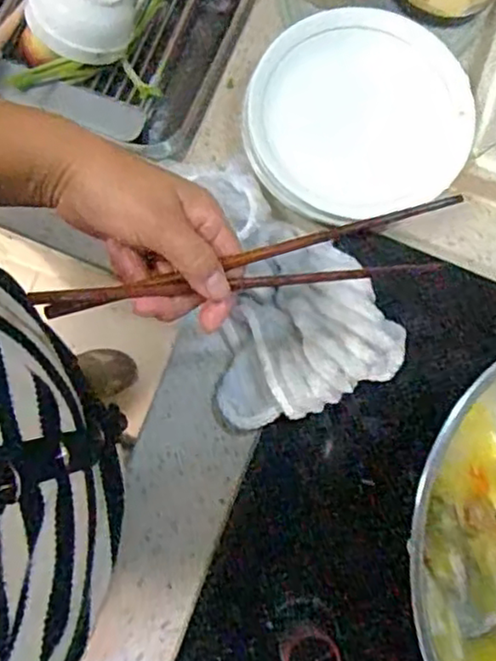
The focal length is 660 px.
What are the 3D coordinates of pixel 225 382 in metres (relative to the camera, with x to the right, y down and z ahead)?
(-0.021, 0.042, 0.583)

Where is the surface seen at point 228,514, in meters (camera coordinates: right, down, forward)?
(-0.019, 0.152, 0.594)

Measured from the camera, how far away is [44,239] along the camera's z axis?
59.4cm

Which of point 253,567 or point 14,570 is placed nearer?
point 14,570

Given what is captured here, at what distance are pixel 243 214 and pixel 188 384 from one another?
0.159m

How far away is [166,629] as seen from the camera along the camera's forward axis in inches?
22.93

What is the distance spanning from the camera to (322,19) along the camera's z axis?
565 mm

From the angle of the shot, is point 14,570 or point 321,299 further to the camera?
point 321,299

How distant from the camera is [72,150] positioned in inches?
13.99

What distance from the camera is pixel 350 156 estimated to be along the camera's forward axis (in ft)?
1.921

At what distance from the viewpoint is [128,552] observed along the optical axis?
0.577 metres

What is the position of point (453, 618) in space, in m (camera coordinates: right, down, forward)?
(0.126, 0.176, 0.470)

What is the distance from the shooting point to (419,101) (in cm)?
58.6

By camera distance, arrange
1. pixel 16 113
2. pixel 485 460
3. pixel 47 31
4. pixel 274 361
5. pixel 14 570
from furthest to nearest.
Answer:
pixel 47 31, pixel 274 361, pixel 485 460, pixel 16 113, pixel 14 570

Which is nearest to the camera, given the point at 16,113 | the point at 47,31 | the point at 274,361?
the point at 16,113

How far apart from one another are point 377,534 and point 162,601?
0.184 meters

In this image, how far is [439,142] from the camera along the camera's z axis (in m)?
0.588

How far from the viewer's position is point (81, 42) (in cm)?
66.5

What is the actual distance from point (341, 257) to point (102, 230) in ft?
0.885

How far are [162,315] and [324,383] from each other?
20.7cm

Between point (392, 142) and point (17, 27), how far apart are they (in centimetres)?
41.8

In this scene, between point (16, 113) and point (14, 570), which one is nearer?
point (14, 570)

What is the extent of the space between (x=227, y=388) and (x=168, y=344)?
0.067 meters
